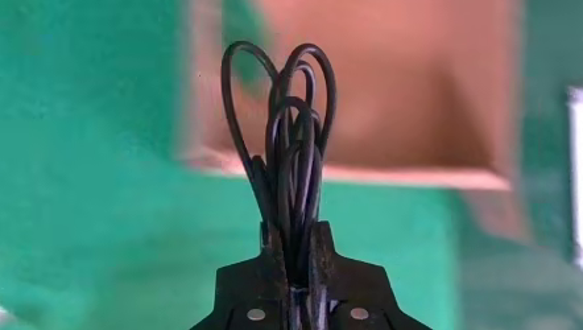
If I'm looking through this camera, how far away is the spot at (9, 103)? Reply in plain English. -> 10.1 in or so.
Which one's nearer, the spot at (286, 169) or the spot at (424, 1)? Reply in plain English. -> The spot at (286, 169) is the nearer one.
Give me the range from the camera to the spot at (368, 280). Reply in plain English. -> It's roughly 4.9 in from the lens.
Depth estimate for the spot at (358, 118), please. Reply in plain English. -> Somewhere near 13.8 in.
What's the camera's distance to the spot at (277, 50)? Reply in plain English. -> Approximately 12.9 in.
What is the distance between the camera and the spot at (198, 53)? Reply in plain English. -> I'd say 12.0 in.
